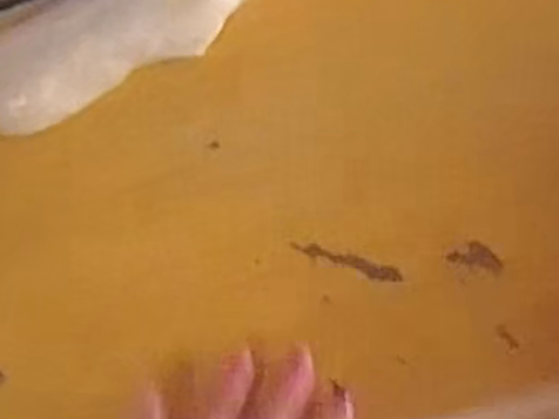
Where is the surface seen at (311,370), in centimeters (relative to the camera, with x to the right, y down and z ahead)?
(1.4, 7.2, 42.0)

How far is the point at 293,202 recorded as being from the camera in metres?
0.438

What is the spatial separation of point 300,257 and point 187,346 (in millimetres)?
66

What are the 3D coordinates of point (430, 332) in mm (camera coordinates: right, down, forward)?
(68, 55, 419)

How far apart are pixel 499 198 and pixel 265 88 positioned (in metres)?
0.119

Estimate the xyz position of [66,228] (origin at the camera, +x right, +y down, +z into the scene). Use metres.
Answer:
(-0.101, 0.009, 0.450)

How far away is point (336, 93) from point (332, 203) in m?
0.051

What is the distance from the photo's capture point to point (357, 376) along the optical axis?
0.418 metres

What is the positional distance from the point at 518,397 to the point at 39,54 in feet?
0.869

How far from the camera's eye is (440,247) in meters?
0.425

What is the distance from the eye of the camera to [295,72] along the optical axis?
44.0 cm

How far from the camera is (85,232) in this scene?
1.472ft

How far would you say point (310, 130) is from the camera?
1.443 ft

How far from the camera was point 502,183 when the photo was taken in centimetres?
42.5

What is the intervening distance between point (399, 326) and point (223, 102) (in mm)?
132

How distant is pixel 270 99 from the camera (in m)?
0.442

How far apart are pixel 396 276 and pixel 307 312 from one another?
0.144 feet

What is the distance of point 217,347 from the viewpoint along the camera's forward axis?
1.405 ft
